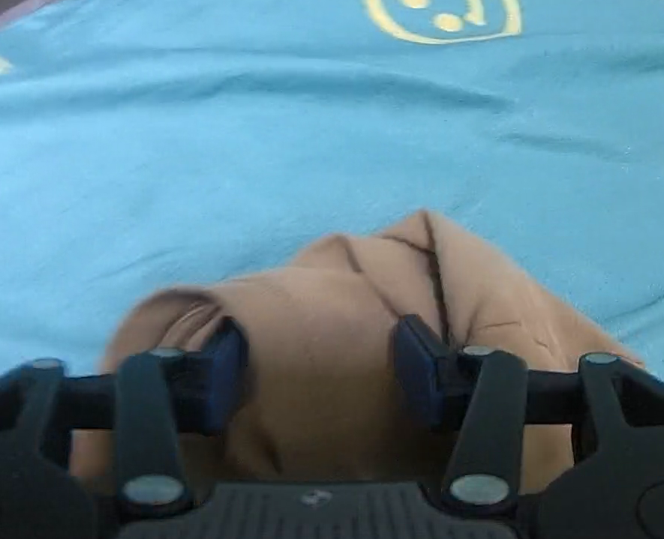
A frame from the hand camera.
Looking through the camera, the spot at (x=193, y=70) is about 22.2 centimetres away.
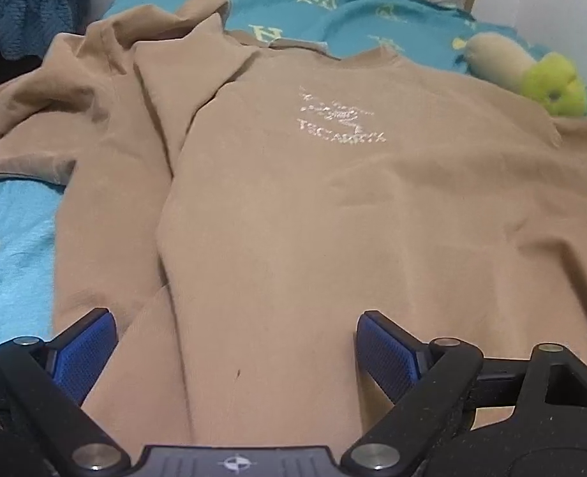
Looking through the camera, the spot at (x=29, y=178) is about 22.9 centimetres away.
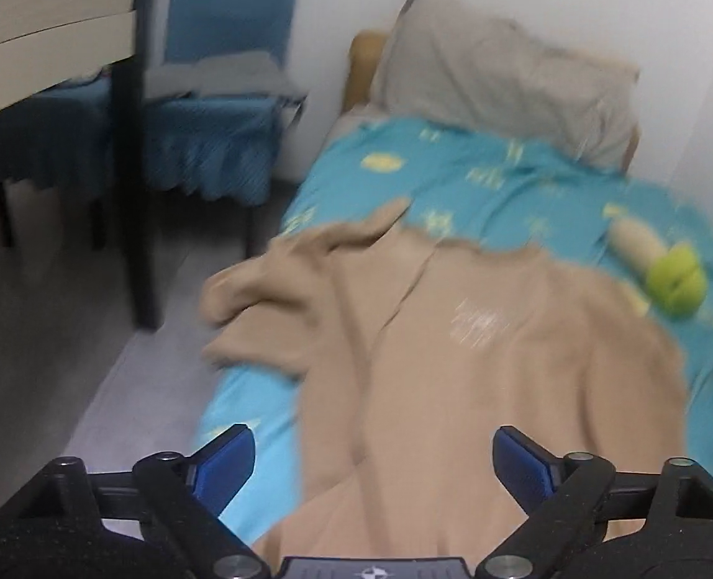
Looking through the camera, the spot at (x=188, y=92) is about 86.2 centimetres away.
